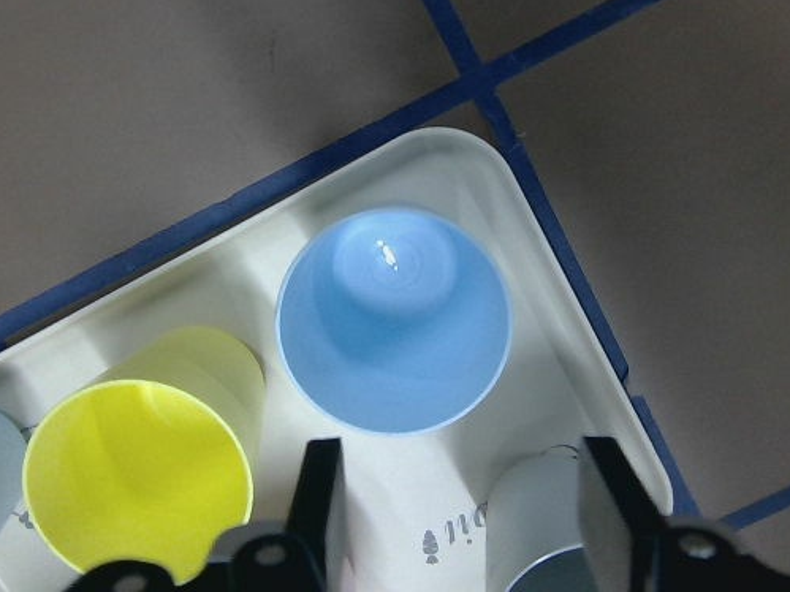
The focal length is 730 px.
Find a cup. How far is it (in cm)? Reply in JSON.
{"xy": [136, 469], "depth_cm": 28.6}
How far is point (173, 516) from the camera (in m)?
0.27
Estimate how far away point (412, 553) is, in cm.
33.4
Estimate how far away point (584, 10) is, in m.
0.30
